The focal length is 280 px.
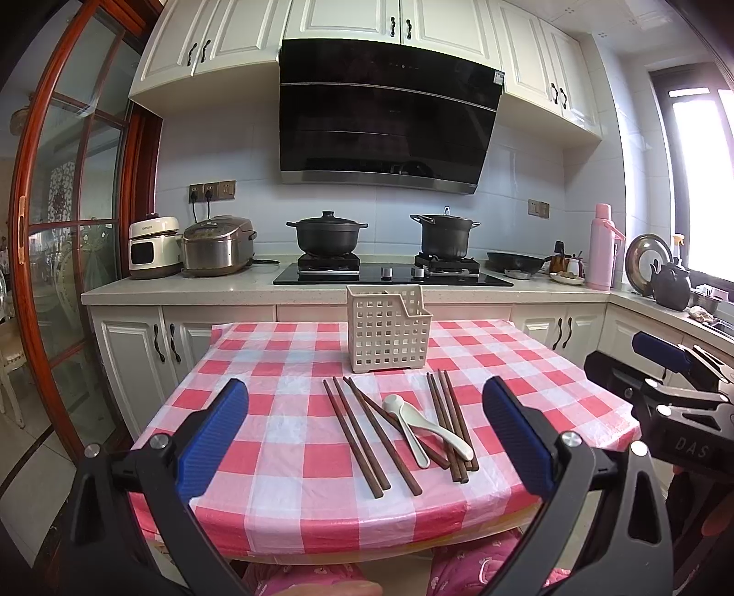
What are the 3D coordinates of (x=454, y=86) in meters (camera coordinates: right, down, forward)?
(0.356, -0.867, 0.855)

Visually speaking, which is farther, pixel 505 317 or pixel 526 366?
pixel 505 317

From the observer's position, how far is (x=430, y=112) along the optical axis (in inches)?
37.28

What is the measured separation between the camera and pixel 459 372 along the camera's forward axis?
50.9cm

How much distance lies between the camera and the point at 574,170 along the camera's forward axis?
1246 mm

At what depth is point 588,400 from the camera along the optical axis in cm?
36.8

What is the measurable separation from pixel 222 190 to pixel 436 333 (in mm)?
1153

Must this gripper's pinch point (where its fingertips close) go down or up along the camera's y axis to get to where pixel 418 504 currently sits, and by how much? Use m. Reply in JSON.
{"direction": "down", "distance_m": 0.171}

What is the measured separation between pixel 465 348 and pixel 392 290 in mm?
229

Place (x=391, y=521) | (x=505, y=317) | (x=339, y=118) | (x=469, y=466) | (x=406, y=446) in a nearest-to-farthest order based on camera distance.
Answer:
(x=391, y=521) < (x=469, y=466) < (x=406, y=446) < (x=505, y=317) < (x=339, y=118)

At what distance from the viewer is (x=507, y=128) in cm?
124.7

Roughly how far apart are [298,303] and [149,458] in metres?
0.70

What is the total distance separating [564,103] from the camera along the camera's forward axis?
2.901ft

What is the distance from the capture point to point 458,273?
1.02m

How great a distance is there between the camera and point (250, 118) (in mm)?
1086

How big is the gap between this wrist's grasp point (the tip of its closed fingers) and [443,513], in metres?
0.22

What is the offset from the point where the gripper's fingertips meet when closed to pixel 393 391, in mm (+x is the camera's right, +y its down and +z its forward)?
(45, 112, 317)

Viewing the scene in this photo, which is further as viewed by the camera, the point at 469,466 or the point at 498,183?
the point at 498,183

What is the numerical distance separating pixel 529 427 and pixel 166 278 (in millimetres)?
1182

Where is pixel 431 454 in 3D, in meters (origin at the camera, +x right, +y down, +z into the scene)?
(0.079, 0.183, 0.299)

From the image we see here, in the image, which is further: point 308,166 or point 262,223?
point 262,223

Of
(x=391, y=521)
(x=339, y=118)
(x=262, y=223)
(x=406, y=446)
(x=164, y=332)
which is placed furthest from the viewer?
(x=262, y=223)

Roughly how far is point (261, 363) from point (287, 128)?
923 mm

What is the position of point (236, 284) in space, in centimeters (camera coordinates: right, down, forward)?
(-39.2, -5.4, 79.5)

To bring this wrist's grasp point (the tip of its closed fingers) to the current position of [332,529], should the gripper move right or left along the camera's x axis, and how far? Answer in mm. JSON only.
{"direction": "left", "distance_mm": 31}

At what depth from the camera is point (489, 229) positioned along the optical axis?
4.554 feet

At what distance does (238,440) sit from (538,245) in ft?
5.67
